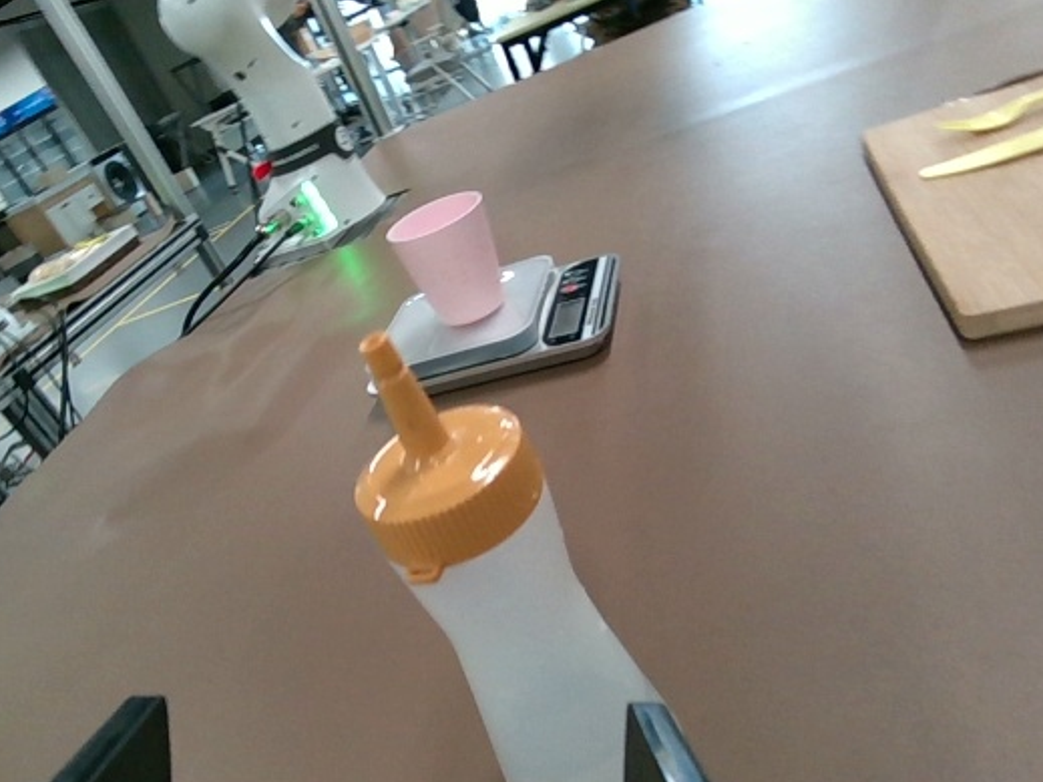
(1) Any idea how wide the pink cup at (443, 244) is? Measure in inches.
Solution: Around 2.7 inches, I'd say.
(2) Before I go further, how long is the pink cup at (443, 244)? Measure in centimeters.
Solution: Best guess, 10.0 centimeters.
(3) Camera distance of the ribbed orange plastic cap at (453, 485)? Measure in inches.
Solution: Close to 8.1 inches.
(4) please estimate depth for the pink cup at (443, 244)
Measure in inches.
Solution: The camera is 22.1 inches from the pink cup at (443, 244).
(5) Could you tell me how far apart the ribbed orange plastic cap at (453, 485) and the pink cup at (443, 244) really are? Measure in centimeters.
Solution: Looks like 38.6 centimeters.
